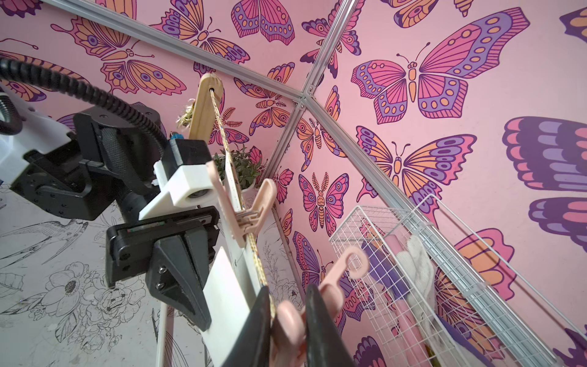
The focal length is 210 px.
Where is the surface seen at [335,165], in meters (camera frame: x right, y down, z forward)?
(0.139, -0.040, 0.611)

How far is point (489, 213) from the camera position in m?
0.319

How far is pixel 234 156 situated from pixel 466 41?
0.577 m

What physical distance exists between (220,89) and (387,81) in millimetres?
417

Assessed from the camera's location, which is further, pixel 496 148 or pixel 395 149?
pixel 395 149

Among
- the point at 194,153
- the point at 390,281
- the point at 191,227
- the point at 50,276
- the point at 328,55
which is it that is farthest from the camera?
the point at 328,55

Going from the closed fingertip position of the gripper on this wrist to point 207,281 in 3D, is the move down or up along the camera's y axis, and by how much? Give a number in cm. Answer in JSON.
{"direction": "down", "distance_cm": 2.7}

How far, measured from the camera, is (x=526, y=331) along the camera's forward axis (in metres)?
0.259

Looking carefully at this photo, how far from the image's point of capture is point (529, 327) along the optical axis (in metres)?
0.265

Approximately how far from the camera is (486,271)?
31.5 cm

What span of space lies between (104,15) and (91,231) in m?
0.460

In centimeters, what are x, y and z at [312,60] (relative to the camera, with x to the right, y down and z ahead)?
(8.1, -37.0, 68.8)

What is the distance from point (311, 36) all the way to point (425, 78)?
37.7 cm

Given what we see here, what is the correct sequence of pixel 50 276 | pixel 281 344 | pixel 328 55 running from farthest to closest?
pixel 328 55 > pixel 50 276 > pixel 281 344

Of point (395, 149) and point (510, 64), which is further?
point (395, 149)

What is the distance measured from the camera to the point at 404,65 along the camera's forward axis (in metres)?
0.458

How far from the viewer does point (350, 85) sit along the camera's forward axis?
590 millimetres

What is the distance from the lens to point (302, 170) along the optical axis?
2.457ft

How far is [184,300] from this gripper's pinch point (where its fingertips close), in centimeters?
14.3

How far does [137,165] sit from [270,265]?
1.699 ft

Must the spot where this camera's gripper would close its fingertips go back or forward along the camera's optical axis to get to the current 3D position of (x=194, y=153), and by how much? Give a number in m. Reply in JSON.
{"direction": "forward", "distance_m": 0.066}

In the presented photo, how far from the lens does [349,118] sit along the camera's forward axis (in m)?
0.581

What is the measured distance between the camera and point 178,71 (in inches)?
22.95

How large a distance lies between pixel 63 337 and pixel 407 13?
2.962ft

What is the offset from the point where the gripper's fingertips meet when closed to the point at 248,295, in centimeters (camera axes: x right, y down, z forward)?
(-2.4, 1.3, 2.6)

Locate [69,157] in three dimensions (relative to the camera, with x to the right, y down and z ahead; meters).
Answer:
(-0.243, -0.024, 0.229)

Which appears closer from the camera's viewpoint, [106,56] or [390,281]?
[390,281]
